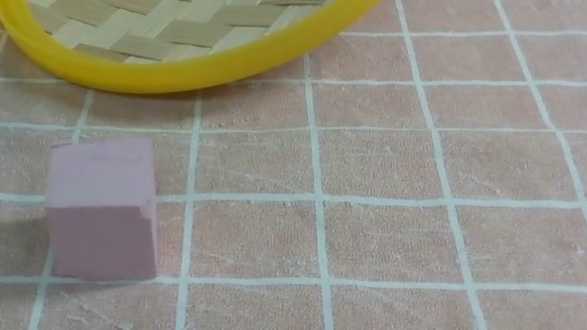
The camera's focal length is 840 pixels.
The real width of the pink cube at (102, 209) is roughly 4 centimetres.
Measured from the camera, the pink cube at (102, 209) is 27 centimetres away.
